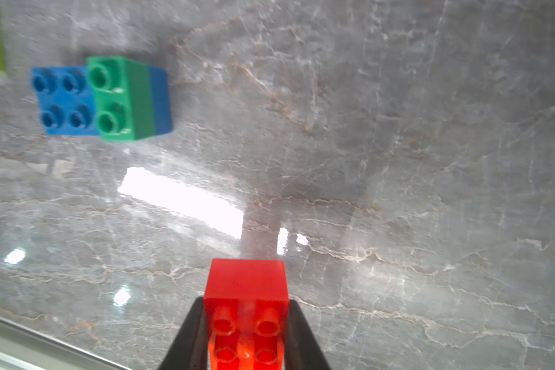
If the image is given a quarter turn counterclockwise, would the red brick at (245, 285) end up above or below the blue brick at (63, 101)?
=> above
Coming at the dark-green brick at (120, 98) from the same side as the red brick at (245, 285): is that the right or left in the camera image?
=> right
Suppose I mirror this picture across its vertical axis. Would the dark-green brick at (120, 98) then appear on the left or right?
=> right
